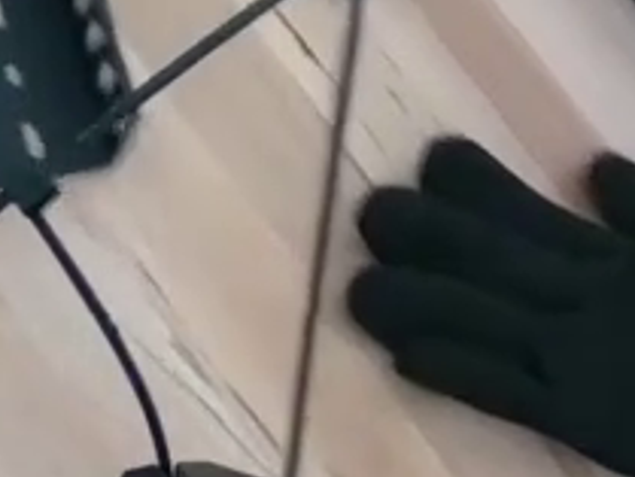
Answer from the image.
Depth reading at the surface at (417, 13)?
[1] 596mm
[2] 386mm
2
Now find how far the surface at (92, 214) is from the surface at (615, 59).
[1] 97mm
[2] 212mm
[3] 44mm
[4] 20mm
2
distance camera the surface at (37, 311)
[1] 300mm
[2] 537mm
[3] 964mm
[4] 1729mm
1
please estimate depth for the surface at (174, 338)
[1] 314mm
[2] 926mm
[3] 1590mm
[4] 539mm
1
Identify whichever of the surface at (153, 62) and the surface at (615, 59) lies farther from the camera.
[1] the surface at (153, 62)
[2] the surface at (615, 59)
2
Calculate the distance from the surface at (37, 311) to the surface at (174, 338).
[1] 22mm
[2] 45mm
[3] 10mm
2
